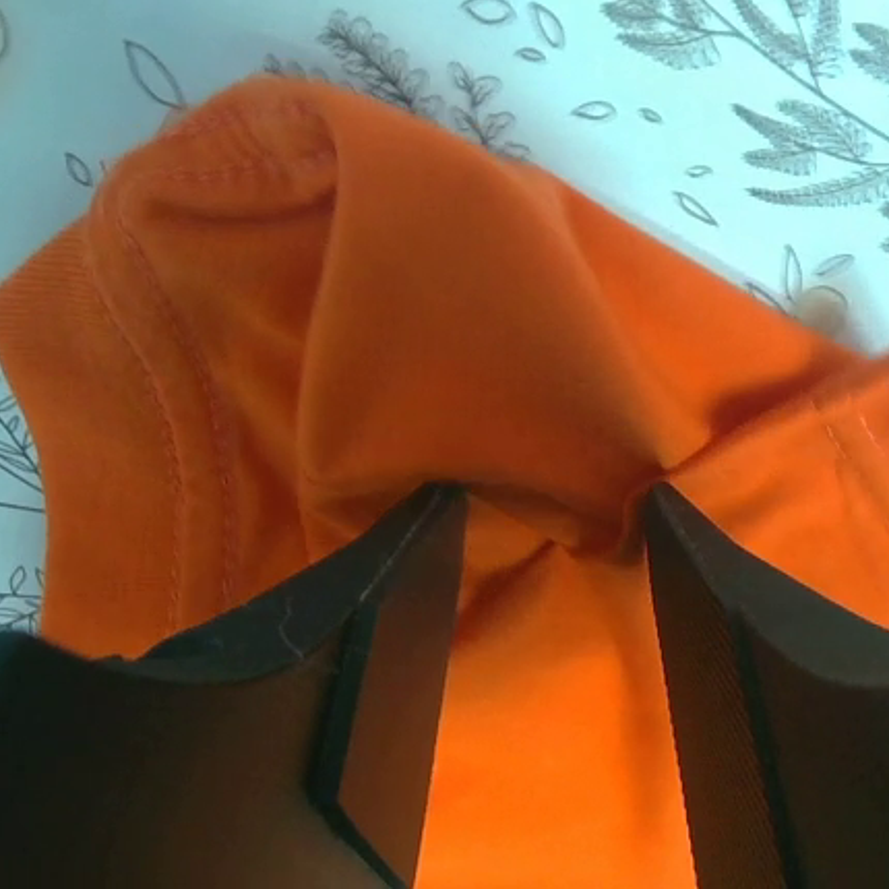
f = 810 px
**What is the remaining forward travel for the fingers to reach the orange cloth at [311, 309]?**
Approximately 0.7 cm.

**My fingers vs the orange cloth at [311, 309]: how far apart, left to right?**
About 3.5 cm left, I think.

